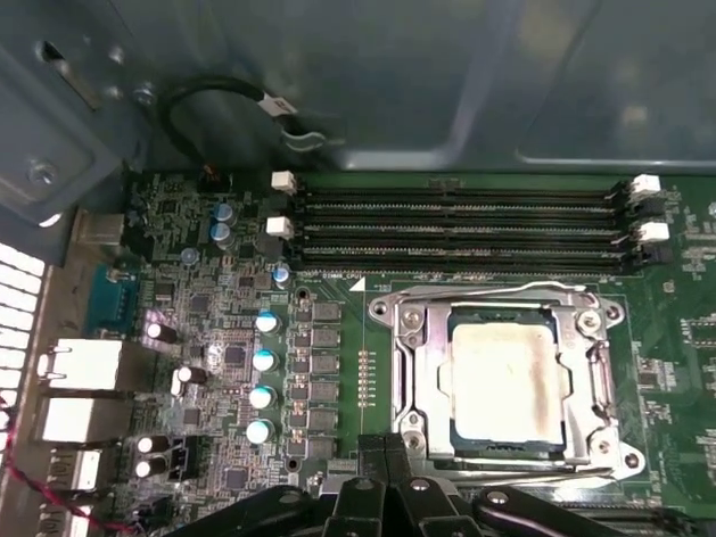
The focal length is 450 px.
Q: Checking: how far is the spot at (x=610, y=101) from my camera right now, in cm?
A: approx. 15.8 centimetres
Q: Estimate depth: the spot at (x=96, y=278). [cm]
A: approx. 17.9 centimetres
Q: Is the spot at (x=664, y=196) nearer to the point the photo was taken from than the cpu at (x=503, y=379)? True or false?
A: false
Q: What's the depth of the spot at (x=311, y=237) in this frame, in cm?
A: approx. 19.0 centimetres
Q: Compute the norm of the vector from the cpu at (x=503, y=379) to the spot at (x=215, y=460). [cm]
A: approx. 11.3 centimetres
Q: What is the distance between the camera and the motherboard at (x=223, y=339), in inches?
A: approx. 7.2 inches
